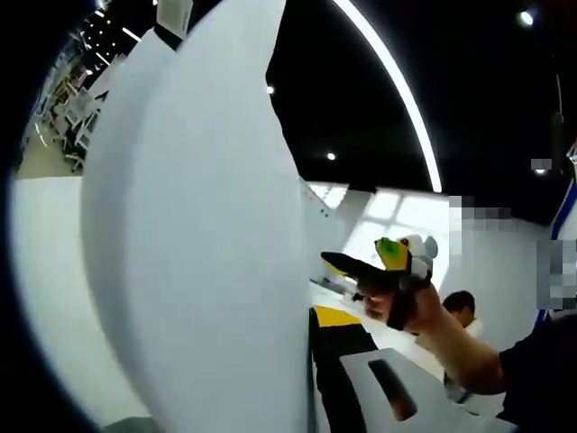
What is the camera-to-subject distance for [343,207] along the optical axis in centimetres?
375.3

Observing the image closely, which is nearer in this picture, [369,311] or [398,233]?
[369,311]

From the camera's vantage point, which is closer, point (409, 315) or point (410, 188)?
point (409, 315)

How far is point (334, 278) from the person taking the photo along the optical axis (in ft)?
8.448

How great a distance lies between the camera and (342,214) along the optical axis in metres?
3.707

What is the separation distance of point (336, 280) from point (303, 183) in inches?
68.90

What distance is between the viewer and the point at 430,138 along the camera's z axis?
160.8 centimetres

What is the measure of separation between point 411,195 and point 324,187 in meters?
2.183

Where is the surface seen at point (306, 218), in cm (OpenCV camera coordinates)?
(0.5, 1.0, 144.9)

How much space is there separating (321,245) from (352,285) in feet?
4.600

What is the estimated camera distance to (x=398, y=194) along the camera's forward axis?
10.153 ft

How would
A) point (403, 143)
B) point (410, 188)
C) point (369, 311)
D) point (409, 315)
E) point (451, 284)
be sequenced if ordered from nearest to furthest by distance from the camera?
point (409, 315) → point (369, 311) → point (451, 284) → point (403, 143) → point (410, 188)

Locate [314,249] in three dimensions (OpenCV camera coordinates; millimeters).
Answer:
(74, 266, 1575)

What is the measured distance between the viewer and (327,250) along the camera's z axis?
1.687 meters

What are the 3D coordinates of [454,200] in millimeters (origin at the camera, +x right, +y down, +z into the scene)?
(2317, -260, 2273)

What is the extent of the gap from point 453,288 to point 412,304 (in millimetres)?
2330

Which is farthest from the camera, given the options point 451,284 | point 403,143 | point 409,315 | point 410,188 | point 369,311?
point 410,188

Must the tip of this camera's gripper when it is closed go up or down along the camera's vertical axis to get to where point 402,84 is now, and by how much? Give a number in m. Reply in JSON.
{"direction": "up", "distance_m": 1.312}

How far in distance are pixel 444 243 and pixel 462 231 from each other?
0.332m

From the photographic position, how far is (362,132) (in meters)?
2.702

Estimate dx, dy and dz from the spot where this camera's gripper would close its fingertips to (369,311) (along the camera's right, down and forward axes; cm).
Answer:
(11.8, 12.0, 17.7)

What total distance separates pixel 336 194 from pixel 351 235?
3.869ft

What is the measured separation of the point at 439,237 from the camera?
2.211 metres

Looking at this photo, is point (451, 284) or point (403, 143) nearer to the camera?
point (451, 284)

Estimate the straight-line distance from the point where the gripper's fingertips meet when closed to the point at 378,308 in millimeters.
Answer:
241

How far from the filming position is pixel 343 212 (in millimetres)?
3693
